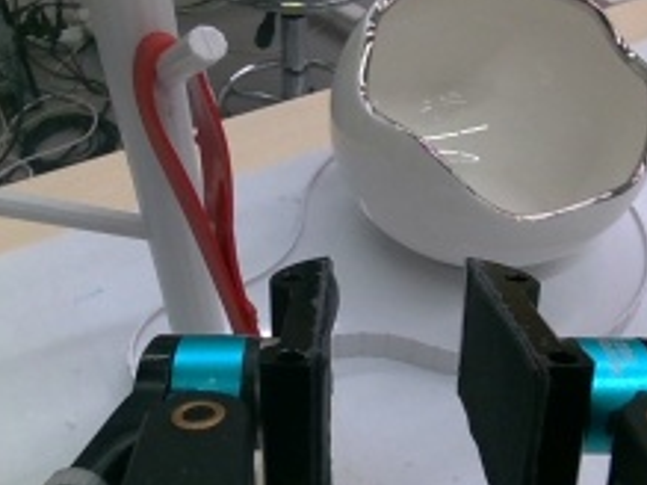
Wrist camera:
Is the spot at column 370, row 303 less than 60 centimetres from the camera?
yes

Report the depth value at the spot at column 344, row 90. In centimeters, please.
25

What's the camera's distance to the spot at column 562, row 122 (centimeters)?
30

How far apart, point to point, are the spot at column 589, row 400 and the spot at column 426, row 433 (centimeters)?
18

